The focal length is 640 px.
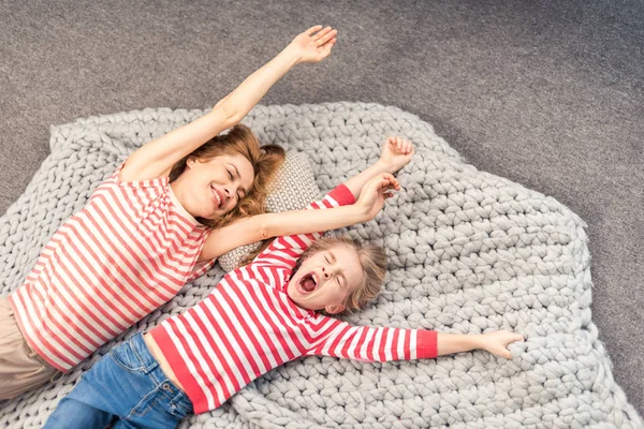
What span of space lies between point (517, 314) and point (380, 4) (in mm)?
968

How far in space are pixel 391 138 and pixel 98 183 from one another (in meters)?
0.69

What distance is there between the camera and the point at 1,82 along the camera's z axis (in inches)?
66.6

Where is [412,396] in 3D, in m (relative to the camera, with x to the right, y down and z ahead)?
(0.18, 0.36, 1.27)

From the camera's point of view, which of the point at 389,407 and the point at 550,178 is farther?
the point at 550,178

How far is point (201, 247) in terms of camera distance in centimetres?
140

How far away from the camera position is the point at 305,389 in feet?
4.25

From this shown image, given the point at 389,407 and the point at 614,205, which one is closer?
the point at 389,407

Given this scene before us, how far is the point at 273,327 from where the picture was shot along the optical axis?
1271 millimetres

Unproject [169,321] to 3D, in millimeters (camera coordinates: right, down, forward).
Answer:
(-310, 217, 1290)

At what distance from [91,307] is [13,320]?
0.16m

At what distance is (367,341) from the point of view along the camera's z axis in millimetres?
1274

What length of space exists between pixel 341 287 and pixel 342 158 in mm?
354

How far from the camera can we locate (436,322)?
1323mm

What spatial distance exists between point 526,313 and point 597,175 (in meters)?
0.46

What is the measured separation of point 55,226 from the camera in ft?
4.71

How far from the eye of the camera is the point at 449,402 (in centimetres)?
125

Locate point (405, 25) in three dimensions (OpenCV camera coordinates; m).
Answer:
(0.23, -0.52, 1.76)

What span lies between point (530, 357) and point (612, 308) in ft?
0.98

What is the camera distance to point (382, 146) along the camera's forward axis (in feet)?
4.85

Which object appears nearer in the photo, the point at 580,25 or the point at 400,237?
the point at 400,237
